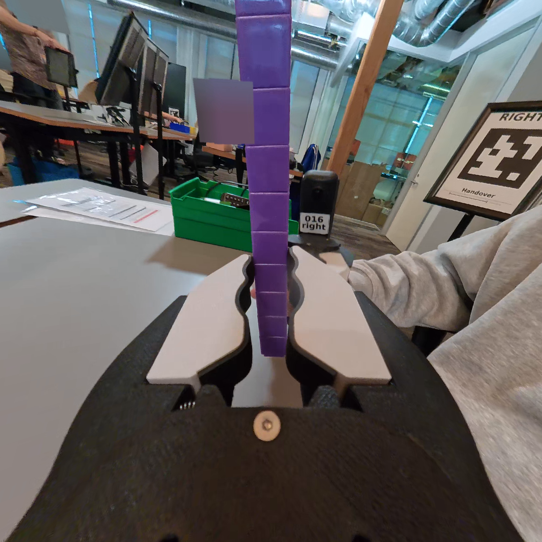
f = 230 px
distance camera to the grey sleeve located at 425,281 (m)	0.38
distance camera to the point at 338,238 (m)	3.25
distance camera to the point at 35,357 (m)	0.23
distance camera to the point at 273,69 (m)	0.09
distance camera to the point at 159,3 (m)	4.75
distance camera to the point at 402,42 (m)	3.10
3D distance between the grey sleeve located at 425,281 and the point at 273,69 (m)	0.40
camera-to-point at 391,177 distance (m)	4.02
